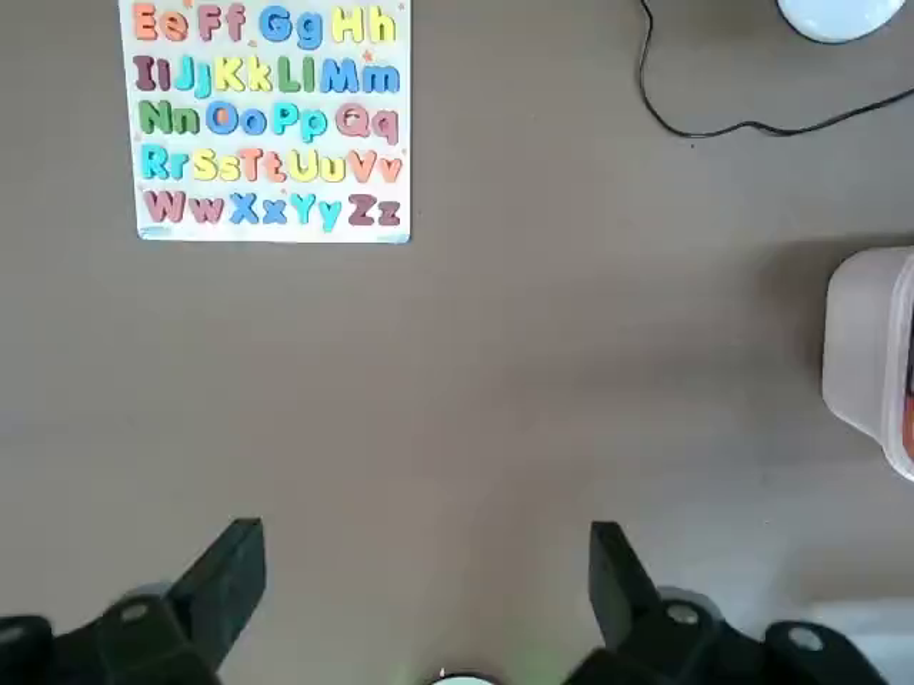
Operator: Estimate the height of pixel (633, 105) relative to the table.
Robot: 0.0 centimeters
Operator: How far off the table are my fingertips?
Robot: 47.9 centimeters
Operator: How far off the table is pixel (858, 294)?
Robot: 7.1 centimeters
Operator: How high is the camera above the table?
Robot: 62.2 centimeters
